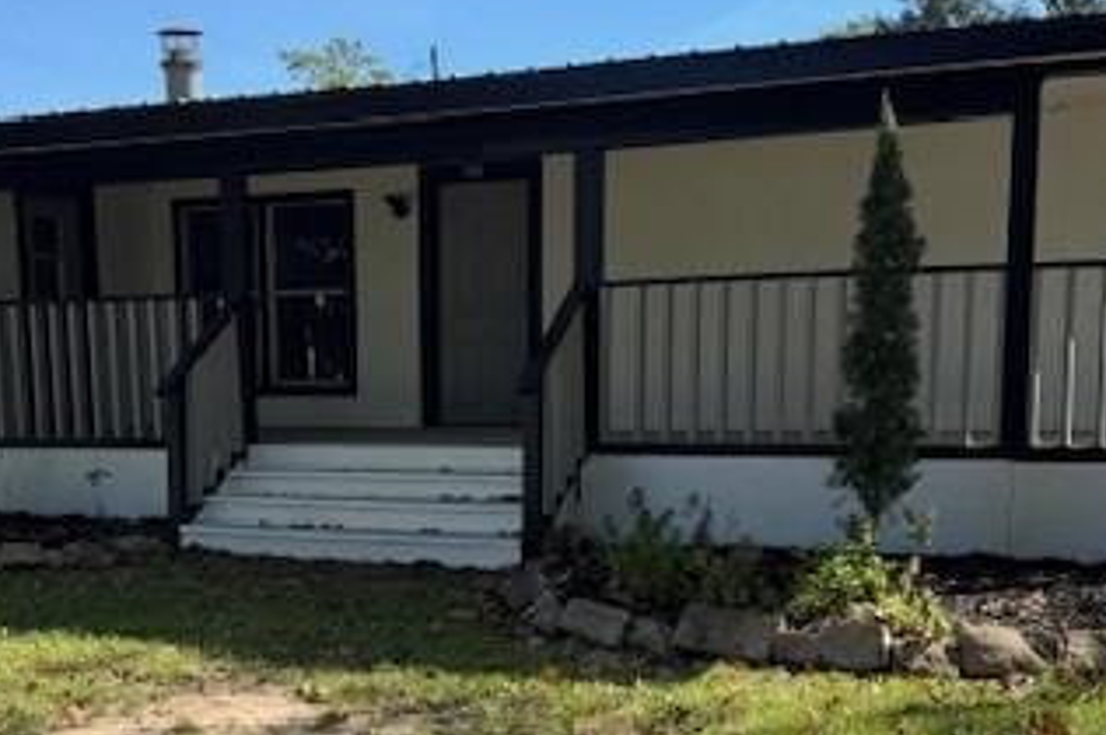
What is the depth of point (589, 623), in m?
7.430
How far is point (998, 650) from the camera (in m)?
6.598
